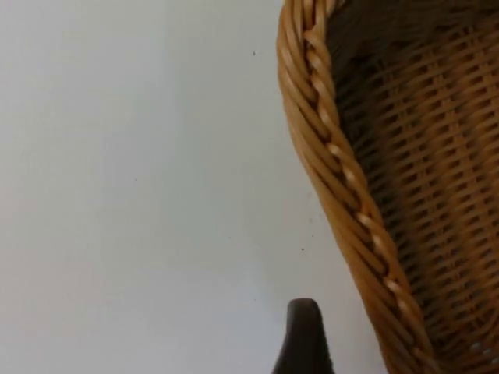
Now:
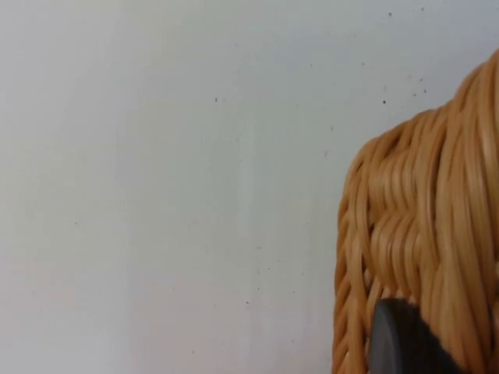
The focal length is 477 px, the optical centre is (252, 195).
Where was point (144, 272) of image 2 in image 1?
[206, 215]
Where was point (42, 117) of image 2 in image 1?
[101, 76]
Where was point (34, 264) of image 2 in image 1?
[107, 211]
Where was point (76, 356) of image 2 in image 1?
[152, 295]
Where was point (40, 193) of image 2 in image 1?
[105, 146]
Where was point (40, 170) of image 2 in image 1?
[103, 125]
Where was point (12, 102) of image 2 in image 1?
[73, 64]
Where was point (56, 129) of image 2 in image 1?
[114, 86]
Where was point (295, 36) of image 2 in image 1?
out of view
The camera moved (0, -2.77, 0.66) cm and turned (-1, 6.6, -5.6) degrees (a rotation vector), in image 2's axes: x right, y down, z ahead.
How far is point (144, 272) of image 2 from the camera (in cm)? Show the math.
In image 1: (206, 215)
Lens distortion: small
Corrected for the turn = (206, 215) rotated by (1, -6.6, 5.6) degrees = (148, 200)
Parallax in y = 200 - 272 = -72 px
Pixels from centre = 200 - 195 = 5 px
Depth = (focal length * move down - pixels from centre * move ahead) / parallax = (477 * (-2.77) - 5 * 0.66) / (-72) = (-1321.29 - 3.3) / (-72) = -1324.59 / (-72) = 18.4 cm
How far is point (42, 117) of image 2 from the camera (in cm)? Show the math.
In image 1: (101, 76)
Lens distortion: small
Corrected for the turn = (101, 76) rotated by (1, -6.6, 5.6) degrees = (51, 44)
Parallax in y = 44 - 117 = -73 px
Pixels from centre = 44 - 195 = -151 px
Depth = (focal length * move down - pixels from centre * move ahead) / parallax = (477 * (-2.77) - (-151) * 0.66) / (-73) = (-1321.29 - (-99.66)) / (-73) = -1221.63 / (-73) = 16.7 cm
